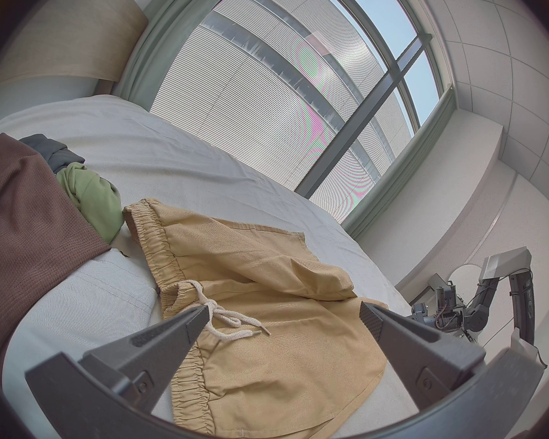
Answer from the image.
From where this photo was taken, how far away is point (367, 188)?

~68.1 in.

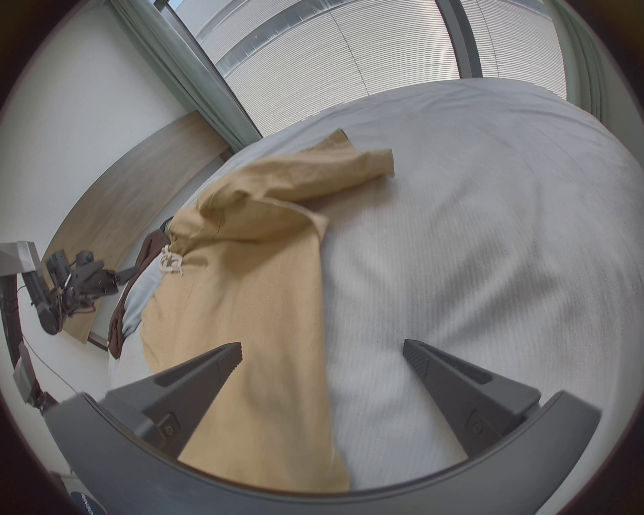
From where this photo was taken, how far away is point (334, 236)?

~5.5 in.

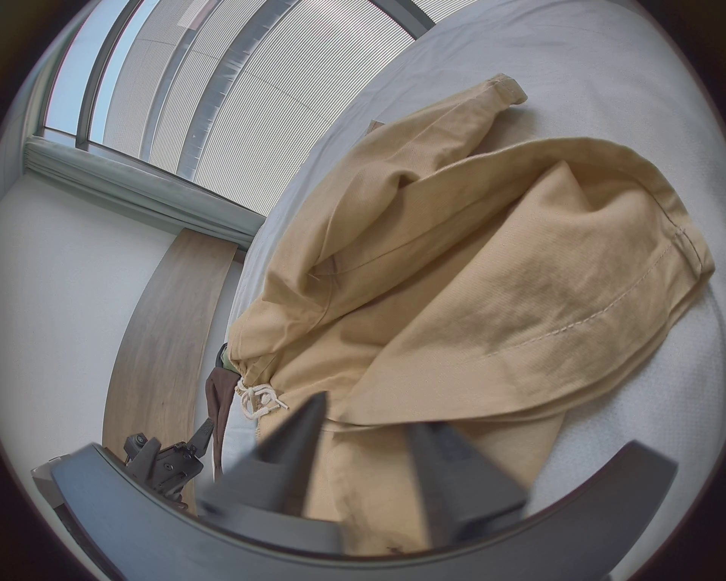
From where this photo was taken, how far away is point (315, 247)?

~3.0 in.

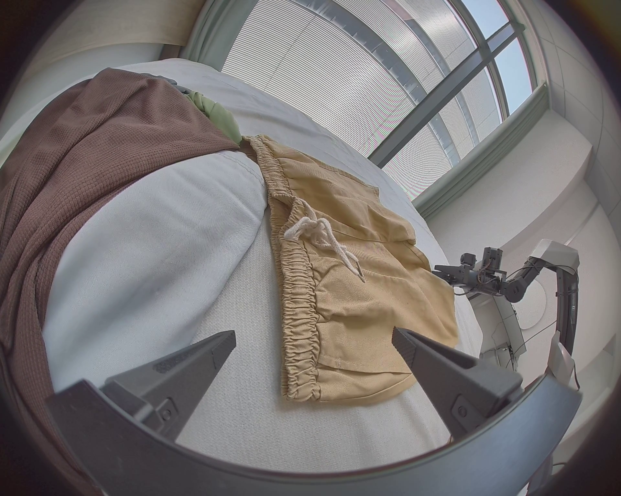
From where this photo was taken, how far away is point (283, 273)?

~5.9 in.

